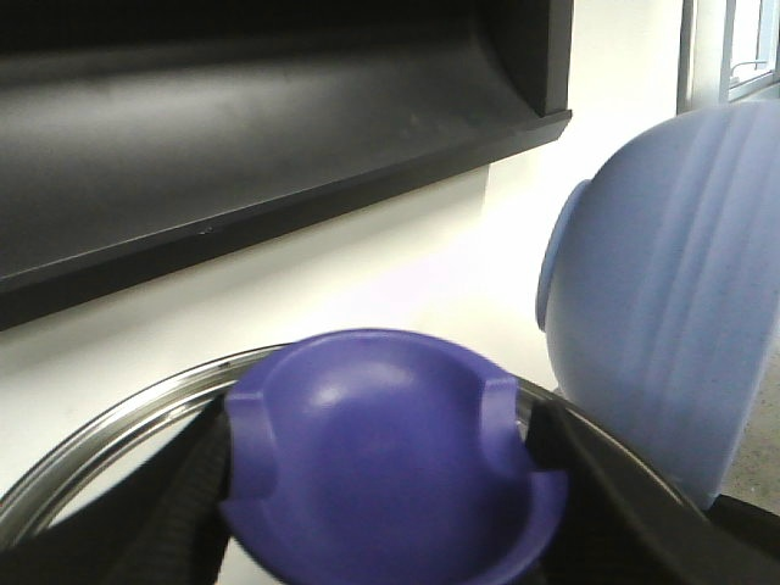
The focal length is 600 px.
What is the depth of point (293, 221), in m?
0.313
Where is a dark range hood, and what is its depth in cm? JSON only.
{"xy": [177, 133], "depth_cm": 28.8}
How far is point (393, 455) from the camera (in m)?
0.102
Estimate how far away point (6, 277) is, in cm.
22.4
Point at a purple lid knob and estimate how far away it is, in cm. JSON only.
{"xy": [383, 466], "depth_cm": 10.0}
